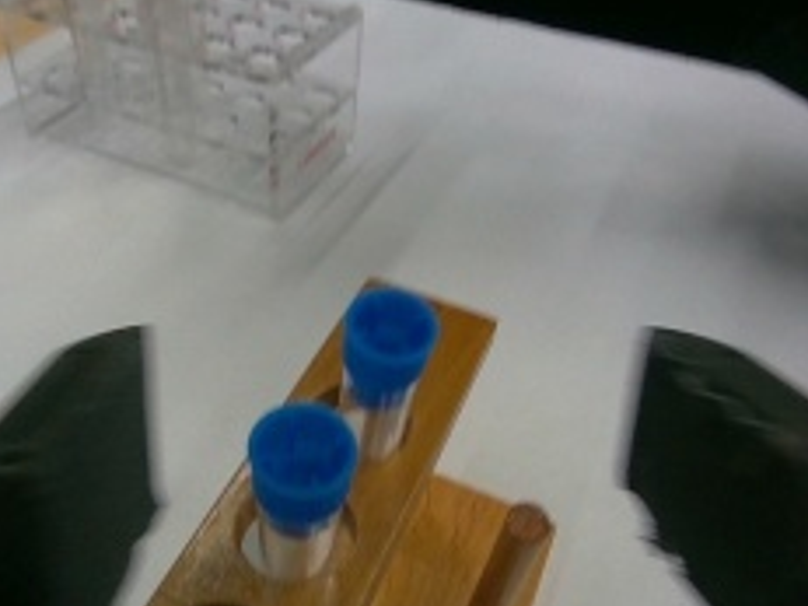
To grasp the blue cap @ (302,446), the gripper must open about 1.4 centimetres.
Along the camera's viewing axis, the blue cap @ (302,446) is 11.0 centimetres out.
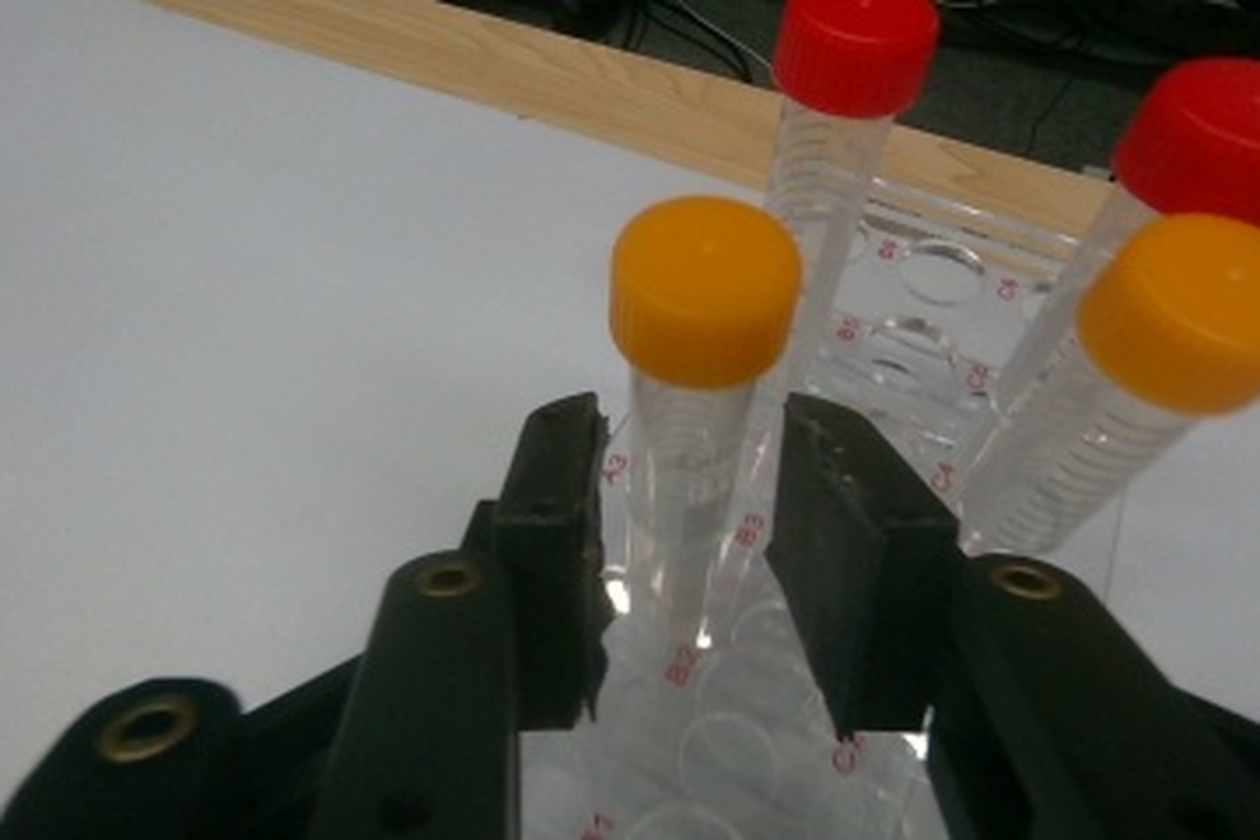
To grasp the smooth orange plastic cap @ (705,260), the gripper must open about 1.9 centimetres.
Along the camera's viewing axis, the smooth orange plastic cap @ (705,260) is 8.1 centimetres out.
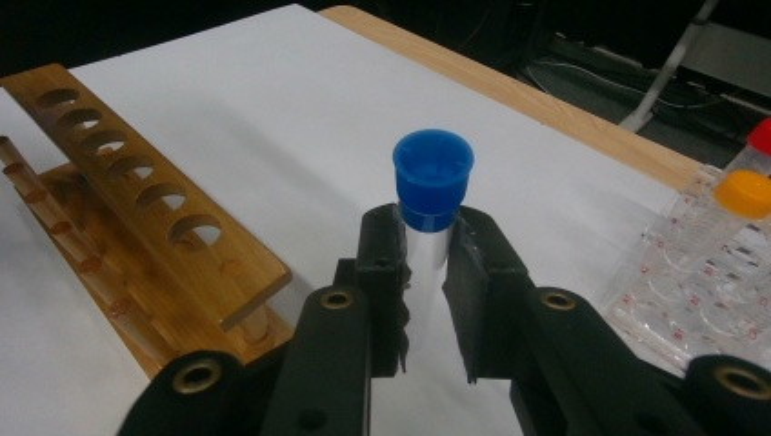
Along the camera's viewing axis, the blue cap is 7.0 centimetres out.
